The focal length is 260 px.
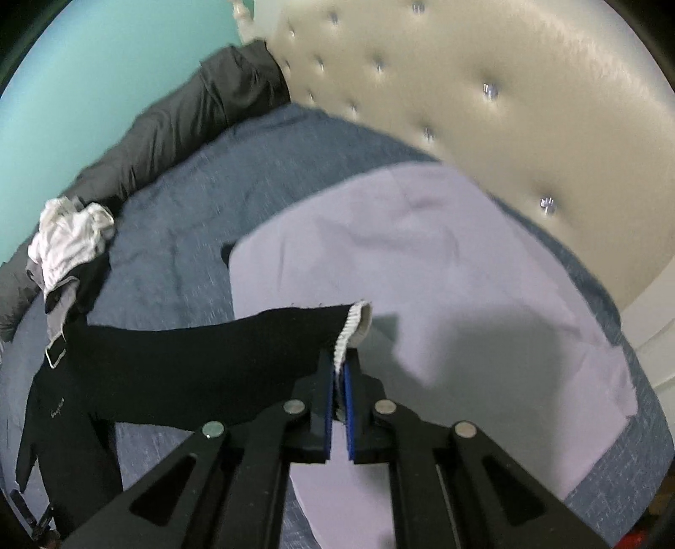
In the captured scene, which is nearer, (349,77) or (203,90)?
(349,77)

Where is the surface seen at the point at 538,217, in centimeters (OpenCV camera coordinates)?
(25.3, -9.1, 24.5)

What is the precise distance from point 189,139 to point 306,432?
845mm

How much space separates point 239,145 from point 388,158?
410mm

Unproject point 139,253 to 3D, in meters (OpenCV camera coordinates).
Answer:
(-0.424, -0.078, 0.435)

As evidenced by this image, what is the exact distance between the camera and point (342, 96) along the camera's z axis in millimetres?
418

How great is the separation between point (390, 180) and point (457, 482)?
21.4cm

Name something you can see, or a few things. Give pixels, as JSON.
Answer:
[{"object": "black sleeve", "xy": [220, 351]}, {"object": "cream tufted headboard", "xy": [485, 76]}, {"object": "lilac sheet", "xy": [464, 275]}]

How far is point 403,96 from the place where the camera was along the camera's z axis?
30.6 cm

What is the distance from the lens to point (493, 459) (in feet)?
0.170

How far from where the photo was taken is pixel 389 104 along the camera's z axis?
0.339 m

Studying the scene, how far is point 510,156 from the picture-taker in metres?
0.232

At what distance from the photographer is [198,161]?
589mm

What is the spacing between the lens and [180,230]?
427mm

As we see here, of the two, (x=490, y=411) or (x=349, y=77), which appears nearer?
(x=490, y=411)

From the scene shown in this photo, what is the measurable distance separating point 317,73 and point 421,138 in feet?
0.996

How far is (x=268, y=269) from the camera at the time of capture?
0.728 ft

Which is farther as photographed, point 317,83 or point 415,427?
point 317,83
